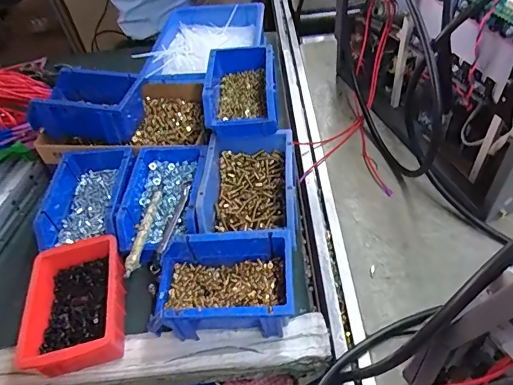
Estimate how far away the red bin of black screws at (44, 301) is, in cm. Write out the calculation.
Edges: (68, 244), (68, 373)
Real span: about 15.0 cm
Apparent span = 373 - 244 = 129 px
Focal length: about 410 px
Distance from the camera = focal length * real span / apparent span = 410 * 15.0 / 129 = 47.7 cm
